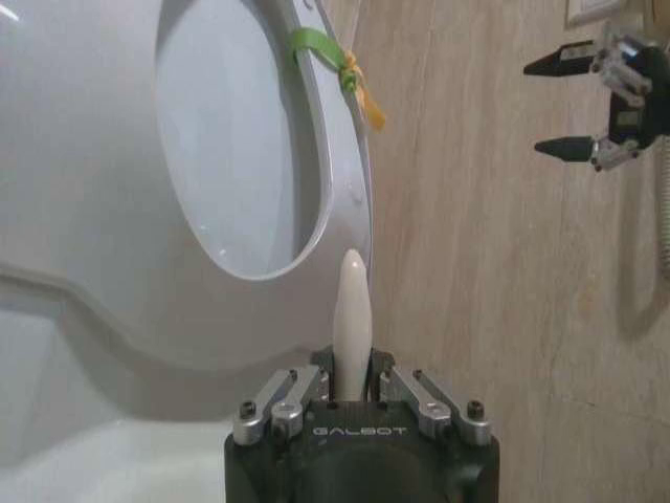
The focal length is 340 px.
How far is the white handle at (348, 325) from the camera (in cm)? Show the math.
True size: about 2.1 cm
Opposite edges: (334, 325), (372, 325)
Size in the image = 372 - 334 = 38 px
Depth = focal length * true size / size in the image = 340 * 2.1 / 38 = 18.8 cm
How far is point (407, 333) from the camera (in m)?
0.724
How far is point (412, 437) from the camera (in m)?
0.120
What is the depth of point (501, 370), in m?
0.609
